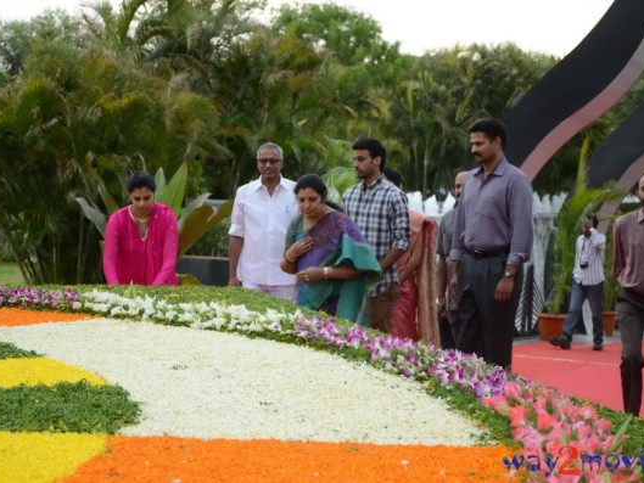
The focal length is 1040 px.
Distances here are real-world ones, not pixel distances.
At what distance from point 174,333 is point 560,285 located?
8858 mm

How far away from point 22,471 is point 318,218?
3472mm

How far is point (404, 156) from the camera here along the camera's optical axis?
39.3 metres

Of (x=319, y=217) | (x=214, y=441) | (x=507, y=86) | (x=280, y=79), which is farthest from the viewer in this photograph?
(x=507, y=86)

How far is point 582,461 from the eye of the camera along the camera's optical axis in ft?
10.2

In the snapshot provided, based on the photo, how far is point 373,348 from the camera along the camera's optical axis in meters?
4.97

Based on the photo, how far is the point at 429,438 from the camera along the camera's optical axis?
3638 millimetres

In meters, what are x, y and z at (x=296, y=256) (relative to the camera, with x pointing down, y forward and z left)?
(0.09, 6.26, 0.15)

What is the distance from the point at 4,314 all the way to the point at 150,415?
316cm

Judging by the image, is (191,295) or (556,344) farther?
(556,344)

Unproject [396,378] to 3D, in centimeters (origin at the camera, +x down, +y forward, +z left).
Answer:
(60, 458, -33)

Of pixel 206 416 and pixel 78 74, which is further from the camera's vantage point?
pixel 78 74

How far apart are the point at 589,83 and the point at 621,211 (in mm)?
4162

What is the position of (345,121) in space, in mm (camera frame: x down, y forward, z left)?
(-3569, 30928, -685)

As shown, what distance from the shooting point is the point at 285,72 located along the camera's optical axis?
24.6m

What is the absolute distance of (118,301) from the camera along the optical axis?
649 centimetres

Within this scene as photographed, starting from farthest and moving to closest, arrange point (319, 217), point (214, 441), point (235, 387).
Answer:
point (319, 217) > point (235, 387) > point (214, 441)

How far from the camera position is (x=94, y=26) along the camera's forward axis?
22323 millimetres

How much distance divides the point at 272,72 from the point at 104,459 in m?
22.2

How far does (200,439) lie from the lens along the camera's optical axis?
11.4 feet

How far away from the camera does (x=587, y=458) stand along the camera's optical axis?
10.4ft

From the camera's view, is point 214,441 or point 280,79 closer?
point 214,441

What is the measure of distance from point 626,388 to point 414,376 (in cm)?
287
